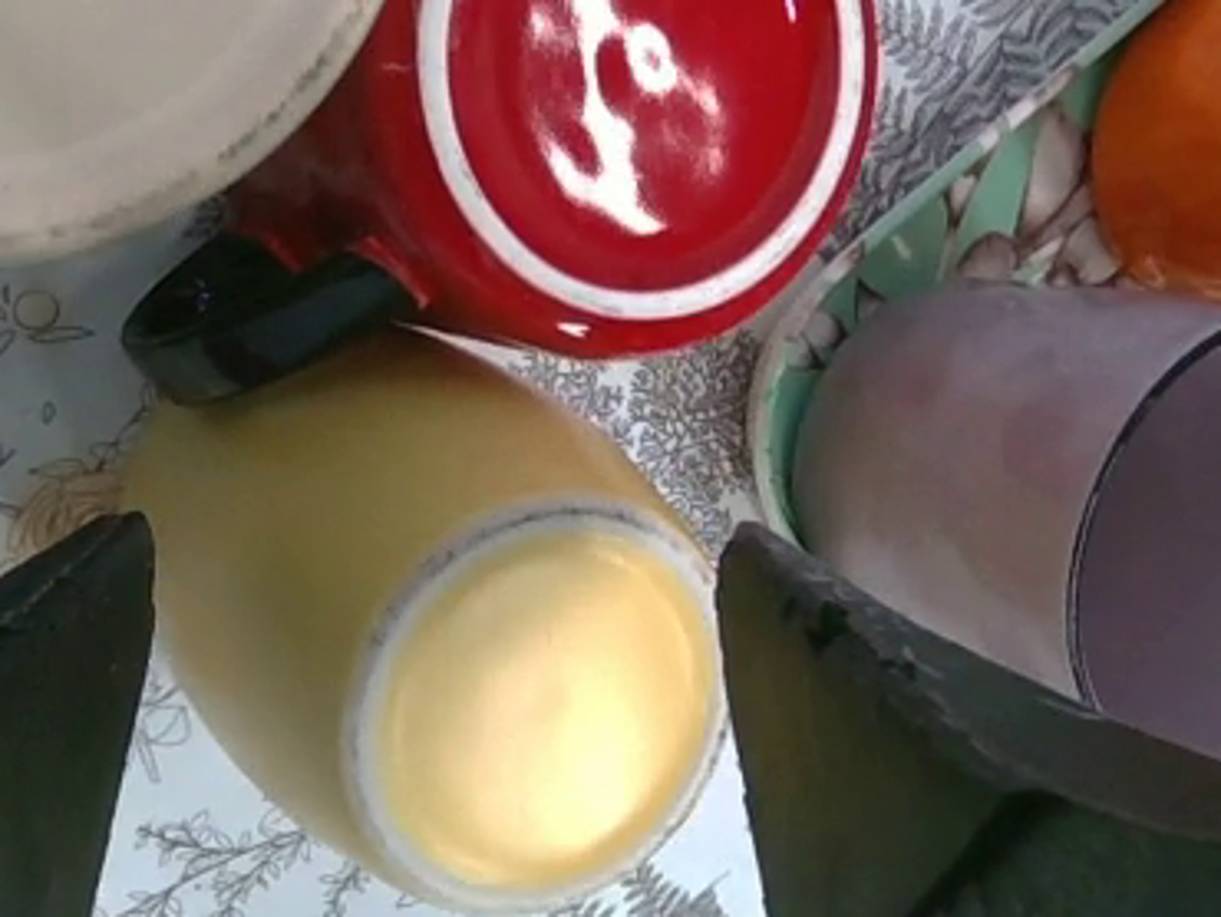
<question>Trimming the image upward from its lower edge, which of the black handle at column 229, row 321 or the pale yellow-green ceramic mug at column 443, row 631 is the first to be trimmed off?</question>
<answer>The pale yellow-green ceramic mug.</answer>
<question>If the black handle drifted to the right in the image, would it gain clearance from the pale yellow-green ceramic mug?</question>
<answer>No.</answer>
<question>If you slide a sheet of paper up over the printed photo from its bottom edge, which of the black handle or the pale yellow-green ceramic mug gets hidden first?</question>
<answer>The pale yellow-green ceramic mug.</answer>
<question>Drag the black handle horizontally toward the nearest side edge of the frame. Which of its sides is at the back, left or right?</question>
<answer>Right.</answer>
